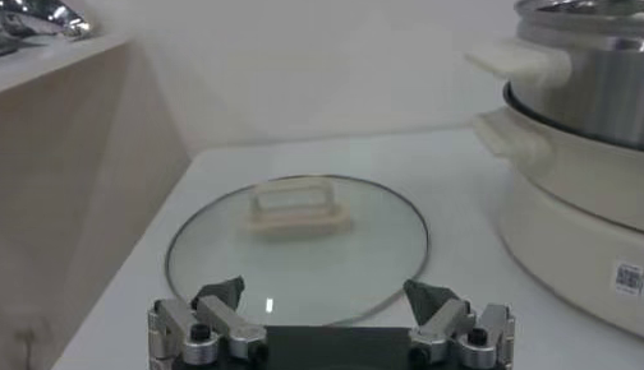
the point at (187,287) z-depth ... 40.4 centimeters
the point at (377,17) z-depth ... 62.3 centimeters
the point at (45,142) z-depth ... 73.0 centimeters
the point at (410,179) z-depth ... 55.7 centimeters
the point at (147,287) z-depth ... 41.1 centimeters
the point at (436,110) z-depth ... 68.7 centimeters
